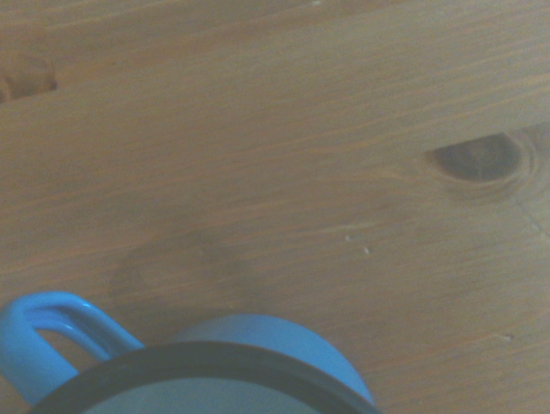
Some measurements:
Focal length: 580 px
point (522, 9) distance from point (207, 152) (inches) ... 4.2
point (398, 45) depth from viewpoint (inches) ... 7.2
camera depth of point (207, 152) (inches) ... 7.1
camera range to point (473, 199) (inches) ... 7.1
